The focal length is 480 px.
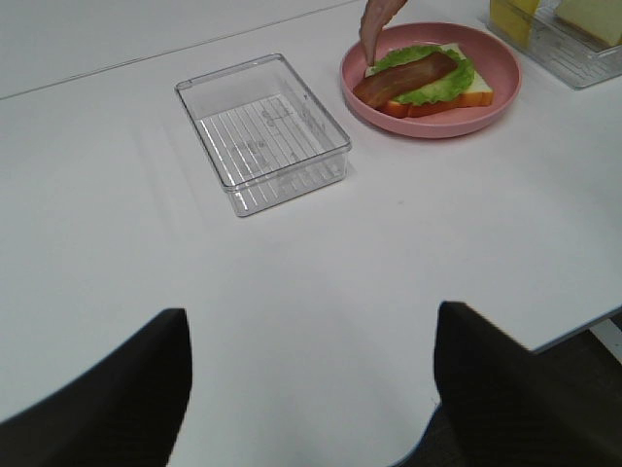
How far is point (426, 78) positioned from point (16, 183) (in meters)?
0.469

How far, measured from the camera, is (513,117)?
55.1cm

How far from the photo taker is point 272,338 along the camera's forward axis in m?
0.389

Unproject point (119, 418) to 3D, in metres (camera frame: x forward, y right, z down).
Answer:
(0.079, -0.031, 0.034)

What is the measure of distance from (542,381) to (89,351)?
38.6 centimetres

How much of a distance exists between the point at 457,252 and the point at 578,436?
0.381m

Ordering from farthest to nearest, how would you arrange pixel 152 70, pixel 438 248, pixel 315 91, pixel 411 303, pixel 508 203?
pixel 152 70, pixel 315 91, pixel 508 203, pixel 438 248, pixel 411 303

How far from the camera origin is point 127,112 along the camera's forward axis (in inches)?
23.58

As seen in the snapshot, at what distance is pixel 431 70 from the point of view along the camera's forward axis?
0.556 m

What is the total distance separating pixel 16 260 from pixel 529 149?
52.6 cm

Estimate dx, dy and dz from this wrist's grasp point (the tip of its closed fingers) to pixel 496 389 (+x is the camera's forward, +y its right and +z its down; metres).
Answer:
(-0.033, 0.034, 0.001)

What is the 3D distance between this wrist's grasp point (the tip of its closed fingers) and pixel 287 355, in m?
0.270

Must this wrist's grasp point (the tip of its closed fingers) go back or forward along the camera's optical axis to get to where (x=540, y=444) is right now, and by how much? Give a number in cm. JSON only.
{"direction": "back", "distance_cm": 4.9}

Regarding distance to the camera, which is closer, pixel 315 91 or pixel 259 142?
pixel 259 142

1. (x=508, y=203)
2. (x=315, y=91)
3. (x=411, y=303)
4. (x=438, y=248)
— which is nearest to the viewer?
(x=411, y=303)

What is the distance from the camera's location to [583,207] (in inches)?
18.04

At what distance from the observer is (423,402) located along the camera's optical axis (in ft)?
1.145

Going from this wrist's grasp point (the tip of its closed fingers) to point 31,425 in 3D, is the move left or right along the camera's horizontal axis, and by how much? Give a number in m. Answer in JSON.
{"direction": "left", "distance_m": 0.040}

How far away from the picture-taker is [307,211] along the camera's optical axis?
1.561ft

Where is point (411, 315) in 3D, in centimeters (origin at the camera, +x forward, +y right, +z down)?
(39.4, 8.4, 8.5)

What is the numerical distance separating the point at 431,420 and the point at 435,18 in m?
0.567

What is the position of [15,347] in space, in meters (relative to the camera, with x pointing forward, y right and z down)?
(0.397, -0.241, 0.111)

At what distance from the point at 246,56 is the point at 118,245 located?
33.5 centimetres

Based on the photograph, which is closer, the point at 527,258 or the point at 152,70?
the point at 527,258

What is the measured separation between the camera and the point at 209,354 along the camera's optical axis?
38.2 cm

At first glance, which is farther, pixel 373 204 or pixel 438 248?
pixel 373 204

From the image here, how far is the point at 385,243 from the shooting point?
1.458ft
